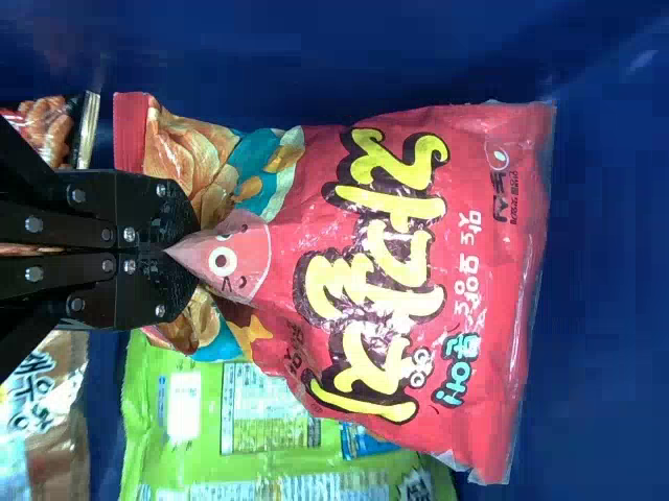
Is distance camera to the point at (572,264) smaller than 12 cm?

No.

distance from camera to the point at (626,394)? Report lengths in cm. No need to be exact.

Roughly 20 cm from the viewpoint.

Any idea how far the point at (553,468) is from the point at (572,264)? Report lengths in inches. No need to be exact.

5 in

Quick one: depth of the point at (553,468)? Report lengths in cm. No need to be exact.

Around 23 cm.

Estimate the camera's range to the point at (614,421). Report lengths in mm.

It's about 202 mm away.

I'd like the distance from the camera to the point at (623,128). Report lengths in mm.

I'd say 207 mm.

